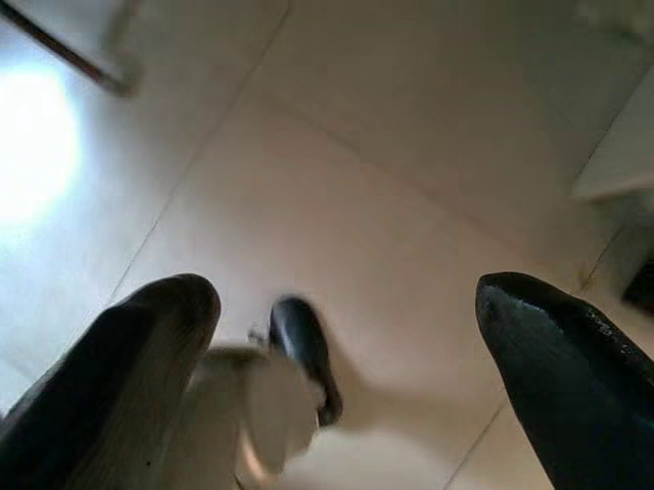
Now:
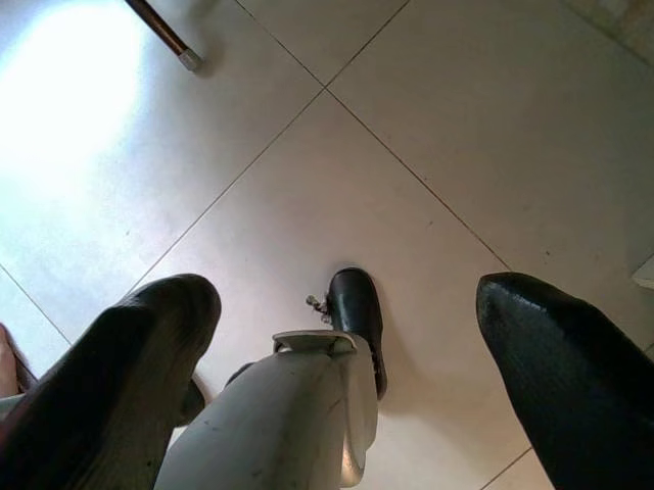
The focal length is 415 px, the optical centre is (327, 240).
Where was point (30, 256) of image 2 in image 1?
out of view
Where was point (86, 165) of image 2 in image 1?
[31, 206]
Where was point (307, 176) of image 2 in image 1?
[243, 170]
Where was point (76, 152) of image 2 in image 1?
[18, 195]
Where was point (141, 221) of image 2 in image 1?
[94, 247]
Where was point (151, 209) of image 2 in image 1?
[102, 234]
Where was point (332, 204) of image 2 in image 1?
[272, 192]
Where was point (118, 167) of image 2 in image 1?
[62, 201]
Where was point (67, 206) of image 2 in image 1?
[19, 249]
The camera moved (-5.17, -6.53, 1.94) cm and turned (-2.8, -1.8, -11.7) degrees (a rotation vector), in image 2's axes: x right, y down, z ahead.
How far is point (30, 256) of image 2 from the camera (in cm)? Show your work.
Same point in image 1: out of view, so can't triangulate
Estimated depth ≈ 70.0 cm
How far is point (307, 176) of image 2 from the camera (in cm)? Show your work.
Same point in image 1: (243, 170)
Lens distortion: small
Corrected for the turn = (243, 170) rotated by (2.8, 1.8, 11.7) degrees = (274, 135)
Parallax in y = 135 − 176 = -41 px
Pixels from centre = 135 − 240 = -105 px
Depth = (focal length × move down − pixels from centre × move ahead) / parallax = (415 × (-6.53) − (-105) × 1.94) / (-41) = (-2709.95 − (-203.7)) / (-41) = -2506.25 / (-41) = 61.1 cm
